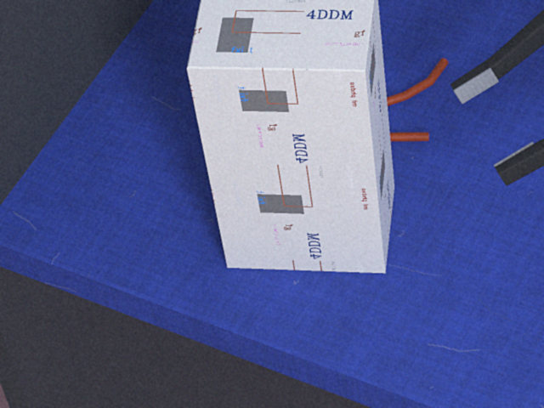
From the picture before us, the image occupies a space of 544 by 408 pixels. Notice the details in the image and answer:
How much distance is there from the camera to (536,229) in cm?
118.7

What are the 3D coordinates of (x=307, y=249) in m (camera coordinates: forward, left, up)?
(1.168, -0.021, -0.027)

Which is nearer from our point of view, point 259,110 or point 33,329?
point 259,110

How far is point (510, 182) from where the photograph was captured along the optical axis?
1.065 m

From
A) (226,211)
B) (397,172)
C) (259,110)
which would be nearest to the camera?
(259,110)

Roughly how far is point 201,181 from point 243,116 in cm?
16.7

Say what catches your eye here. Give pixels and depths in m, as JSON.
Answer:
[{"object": "box", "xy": [295, 132], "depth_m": 1.083}]

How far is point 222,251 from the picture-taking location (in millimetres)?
1201

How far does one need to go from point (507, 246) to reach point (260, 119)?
0.642 ft

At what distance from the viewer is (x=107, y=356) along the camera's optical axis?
4.791 ft

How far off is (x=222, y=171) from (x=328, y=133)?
0.242 ft

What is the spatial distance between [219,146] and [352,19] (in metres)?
0.108

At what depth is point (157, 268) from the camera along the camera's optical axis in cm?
119.8

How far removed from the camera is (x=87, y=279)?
120.4 cm

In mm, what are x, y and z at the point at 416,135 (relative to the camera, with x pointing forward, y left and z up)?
(1237, -93, 44)

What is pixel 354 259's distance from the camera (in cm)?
117.0

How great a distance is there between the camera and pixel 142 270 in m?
1.198

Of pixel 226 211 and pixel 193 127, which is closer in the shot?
pixel 226 211
